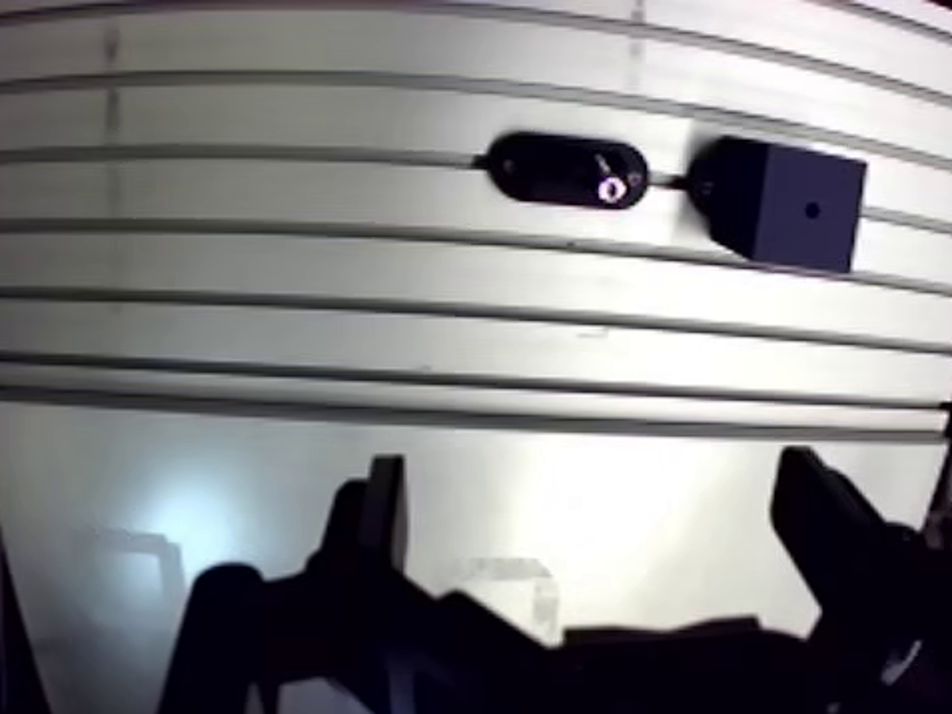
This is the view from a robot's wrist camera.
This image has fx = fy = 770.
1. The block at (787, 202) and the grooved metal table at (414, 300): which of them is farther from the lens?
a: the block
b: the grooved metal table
b: the grooved metal table
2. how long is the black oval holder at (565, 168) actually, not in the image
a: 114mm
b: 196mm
a: 114mm
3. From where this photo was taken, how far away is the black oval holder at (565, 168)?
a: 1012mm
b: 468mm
b: 468mm
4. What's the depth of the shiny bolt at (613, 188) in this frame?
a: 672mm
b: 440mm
b: 440mm
